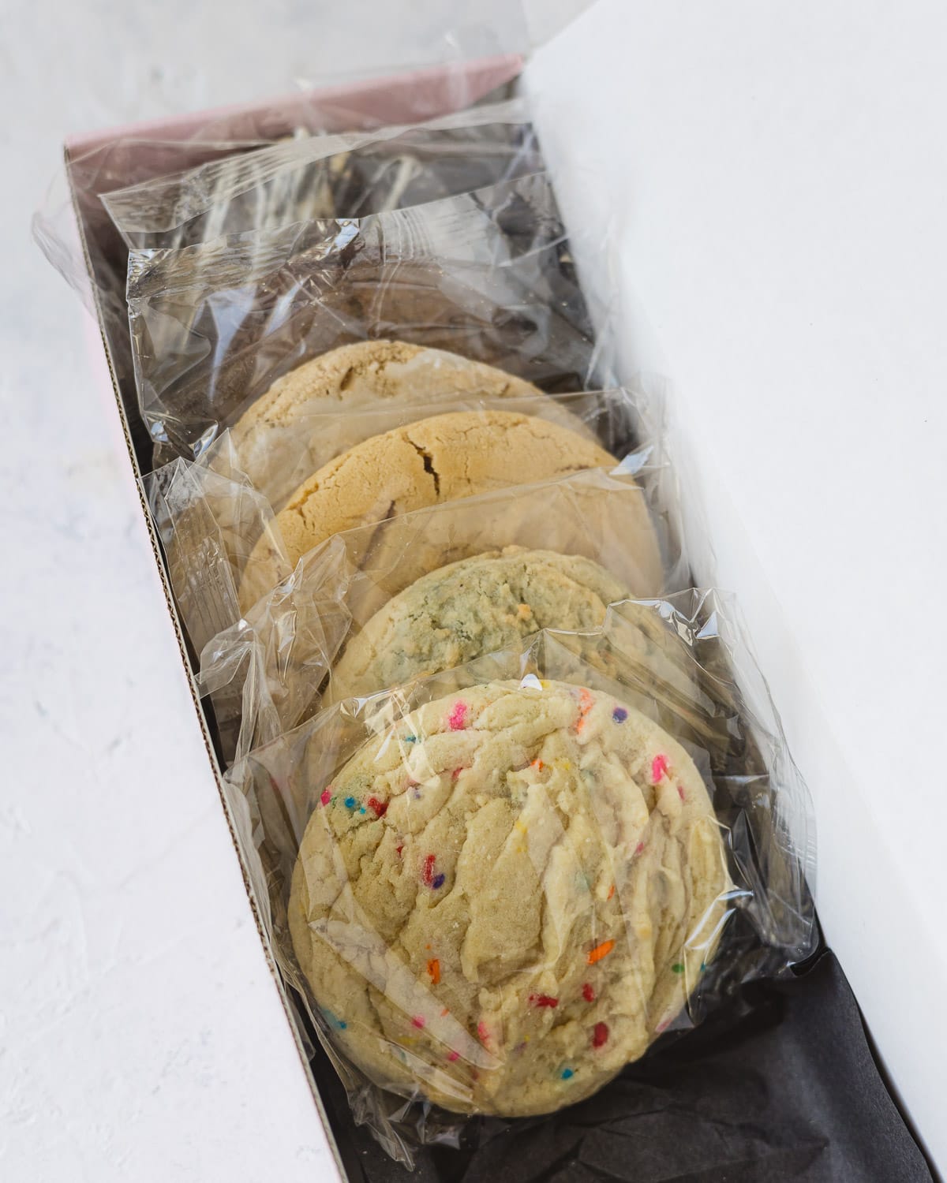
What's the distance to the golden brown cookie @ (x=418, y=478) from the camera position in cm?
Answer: 31.5cm
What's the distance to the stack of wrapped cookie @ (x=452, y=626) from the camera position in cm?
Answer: 29.6cm
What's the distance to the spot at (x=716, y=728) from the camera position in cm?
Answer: 30.8cm
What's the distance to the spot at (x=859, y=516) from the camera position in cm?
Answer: 27.9cm
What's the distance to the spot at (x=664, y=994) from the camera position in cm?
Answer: 29.6cm
